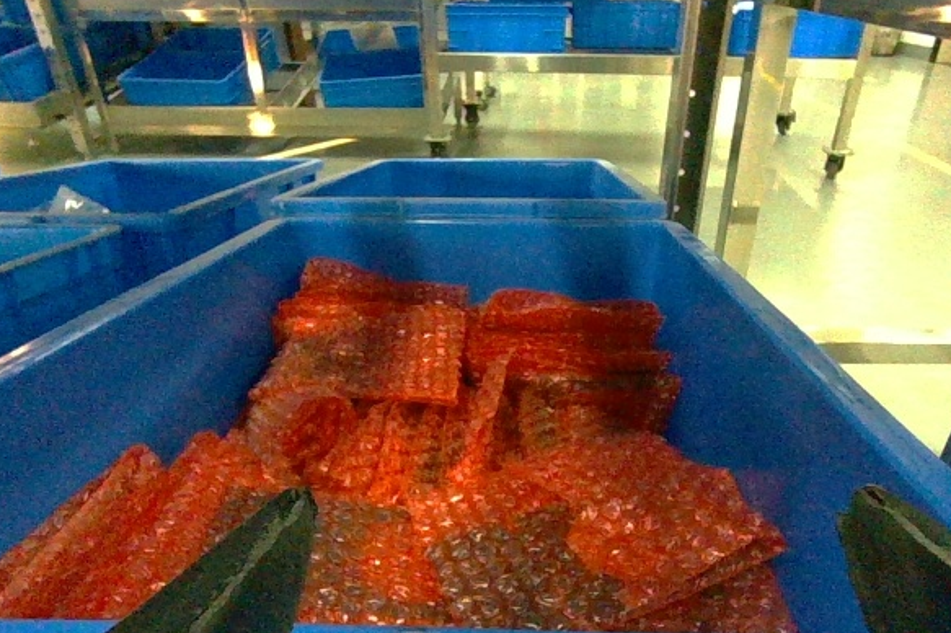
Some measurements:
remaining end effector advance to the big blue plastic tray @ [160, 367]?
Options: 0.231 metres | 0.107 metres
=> 0.231 metres
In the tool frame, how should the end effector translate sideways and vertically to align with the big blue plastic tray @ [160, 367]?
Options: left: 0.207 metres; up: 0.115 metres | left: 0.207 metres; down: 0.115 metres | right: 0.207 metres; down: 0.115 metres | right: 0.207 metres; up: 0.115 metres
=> left: 0.207 metres; down: 0.115 metres
